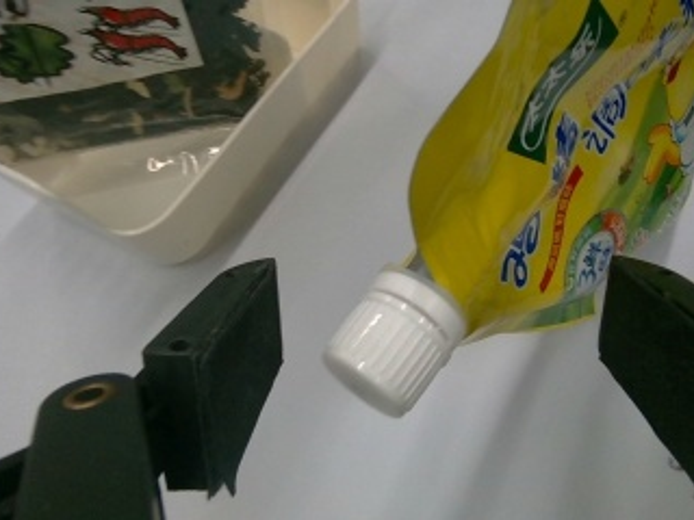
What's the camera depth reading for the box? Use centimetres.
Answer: 29.0 centimetres
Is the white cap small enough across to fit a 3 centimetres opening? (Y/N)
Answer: Y
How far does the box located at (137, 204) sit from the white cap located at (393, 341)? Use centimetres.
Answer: 26.5 centimetres
